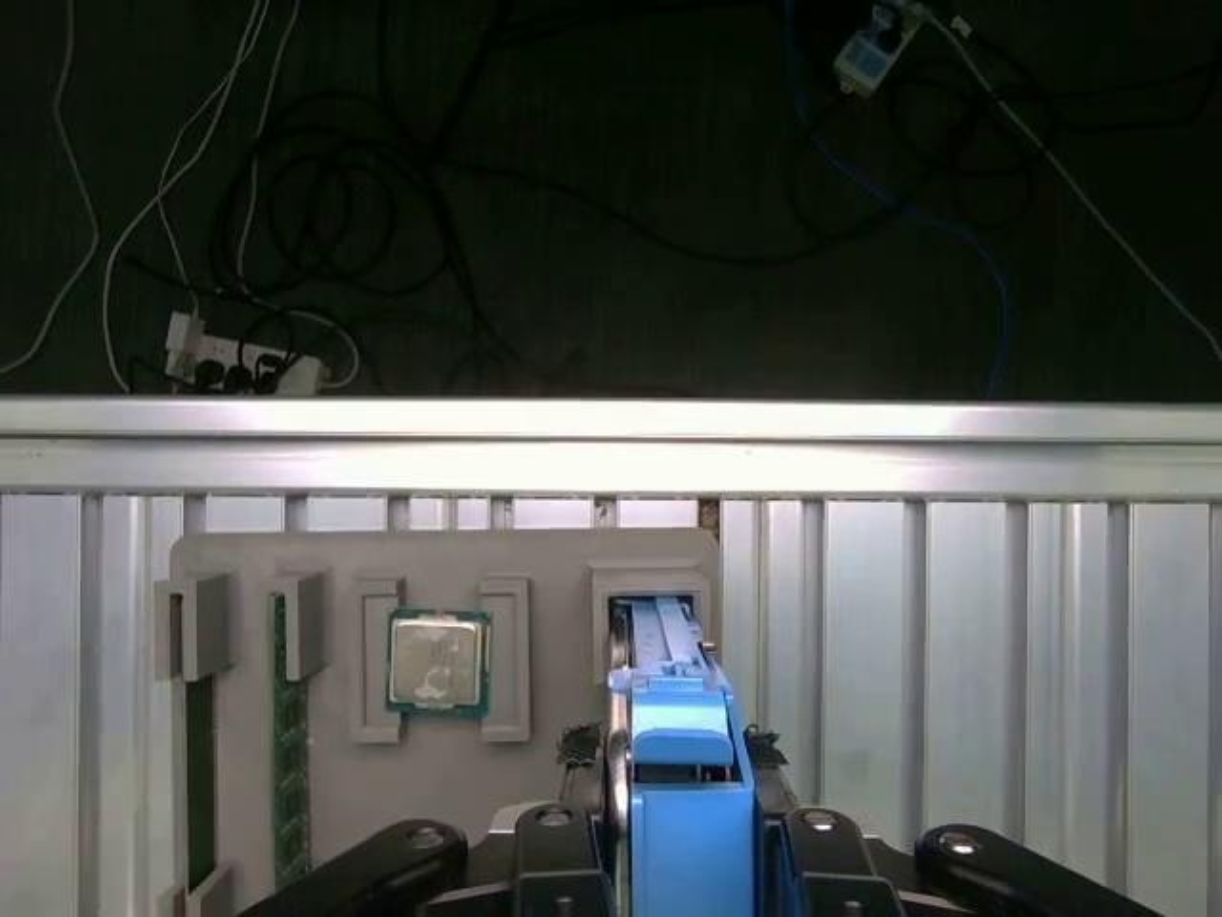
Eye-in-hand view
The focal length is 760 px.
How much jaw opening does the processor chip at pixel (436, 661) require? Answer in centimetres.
About 3.7 centimetres.
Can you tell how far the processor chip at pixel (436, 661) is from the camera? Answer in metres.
It's 0.269 metres away.
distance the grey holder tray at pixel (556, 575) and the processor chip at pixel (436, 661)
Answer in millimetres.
Close to 53 millimetres.
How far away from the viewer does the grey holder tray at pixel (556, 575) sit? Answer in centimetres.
Estimated at 28.1 centimetres.
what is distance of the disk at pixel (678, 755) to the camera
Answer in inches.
Maybe 5.2 inches.
